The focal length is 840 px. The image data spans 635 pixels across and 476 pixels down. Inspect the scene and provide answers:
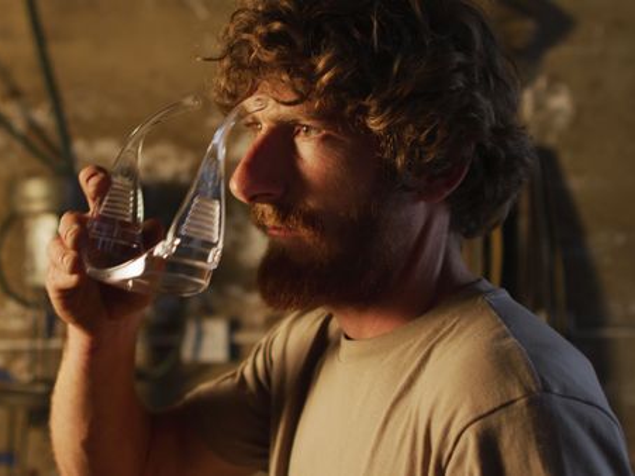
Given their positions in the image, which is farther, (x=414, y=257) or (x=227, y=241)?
(x=227, y=241)

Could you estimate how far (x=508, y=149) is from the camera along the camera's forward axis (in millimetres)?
1123

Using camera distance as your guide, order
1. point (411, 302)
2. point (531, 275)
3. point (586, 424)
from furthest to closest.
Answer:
point (531, 275) → point (411, 302) → point (586, 424)

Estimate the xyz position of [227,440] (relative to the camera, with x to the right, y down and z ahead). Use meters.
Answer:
(-0.13, 0.29, 1.20)

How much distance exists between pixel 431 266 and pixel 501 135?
0.71 ft

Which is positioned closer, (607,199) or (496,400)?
(496,400)

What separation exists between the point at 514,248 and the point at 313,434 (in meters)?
0.77

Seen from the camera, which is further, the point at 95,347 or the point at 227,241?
the point at 227,241

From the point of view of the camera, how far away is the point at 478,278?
1.02 meters

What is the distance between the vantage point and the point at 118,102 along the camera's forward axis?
2488mm

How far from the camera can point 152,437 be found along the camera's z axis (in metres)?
1.21

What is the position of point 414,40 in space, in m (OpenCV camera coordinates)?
(0.11, -0.23, 1.00)

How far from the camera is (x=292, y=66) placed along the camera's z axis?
1011 mm

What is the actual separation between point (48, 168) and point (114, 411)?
150cm

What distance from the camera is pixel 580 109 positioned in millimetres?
2498

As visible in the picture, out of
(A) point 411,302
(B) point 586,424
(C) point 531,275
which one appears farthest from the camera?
(C) point 531,275

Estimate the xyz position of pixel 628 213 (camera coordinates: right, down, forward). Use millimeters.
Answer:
(919, -73, 2522)

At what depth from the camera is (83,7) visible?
2.48 meters

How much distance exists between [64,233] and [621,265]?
1977mm

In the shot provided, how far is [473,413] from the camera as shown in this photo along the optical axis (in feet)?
2.55

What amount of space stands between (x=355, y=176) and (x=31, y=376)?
1772 mm

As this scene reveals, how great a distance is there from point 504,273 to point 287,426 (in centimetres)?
67

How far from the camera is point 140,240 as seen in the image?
3.34 feet
